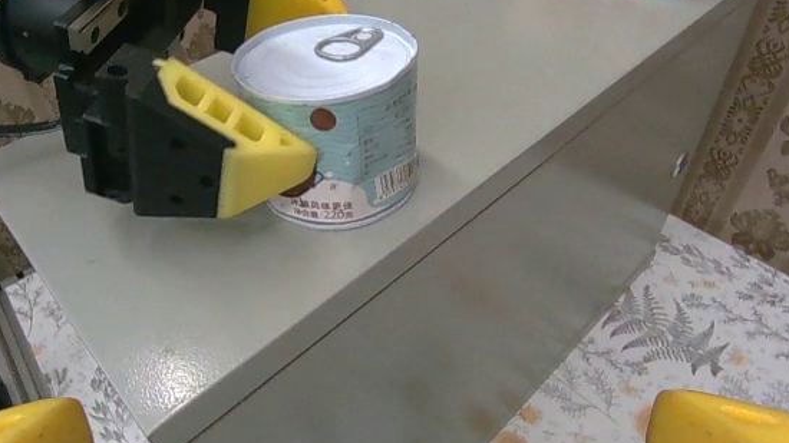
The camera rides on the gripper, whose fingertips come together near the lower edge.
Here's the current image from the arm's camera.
How far in the gripper's pointing direction does the teal can lie beyond the fingertips? No need to be exact. The axial distance from the jaws to the teal can is 5 inches.
